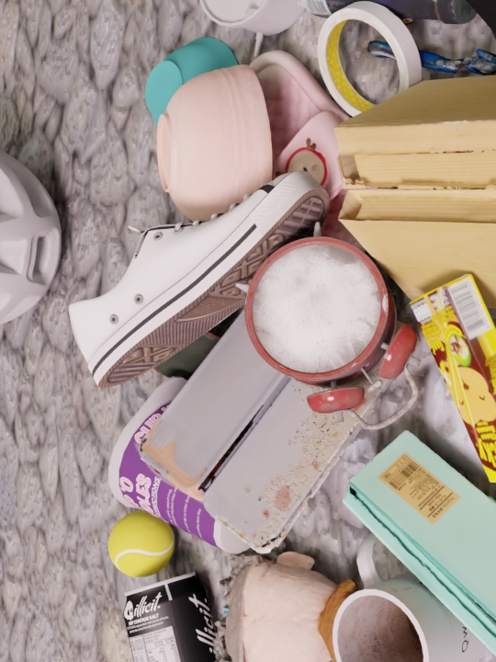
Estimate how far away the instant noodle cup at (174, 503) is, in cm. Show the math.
Edges: (171, 376), (237, 554)
True size across the line of sight ≈ 17.0 cm
Size in pixels = sqrt((237 - 171)^2 + (554 - 376)^2) = 190 px
Focal length ≈ 840 px
Depth = focal length * true size / size in pixels = 840 * 17.0 / 190 = 75.2 cm
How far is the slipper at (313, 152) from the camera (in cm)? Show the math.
Edges: (291, 54), (332, 236)
True size across the line of sight ≈ 16.1 cm
Size in pixels = sqrt((332 - 291)^2 + (236 - 54)^2) = 187 px
Depth = focal length * true size / size in pixels = 840 * 16.1 / 187 = 72.3 cm
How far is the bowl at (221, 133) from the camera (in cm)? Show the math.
Edges: (207, 71), (207, 219)
True size across the line of sight ≈ 12.9 cm
Size in pixels = 219 - 71 = 148 px
Depth = focal length * true size / size in pixels = 840 * 12.9 / 148 = 73.2 cm
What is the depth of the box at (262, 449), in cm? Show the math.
Edges: (405, 325), (237, 537)
True size across the line of sight ≈ 22.3 cm
Size in pixels = sqrt((405 - 237)^2 + (537 - 325)^2) = 270 px
Depth = focal length * true size / size in pixels = 840 * 22.3 / 270 = 69.4 cm
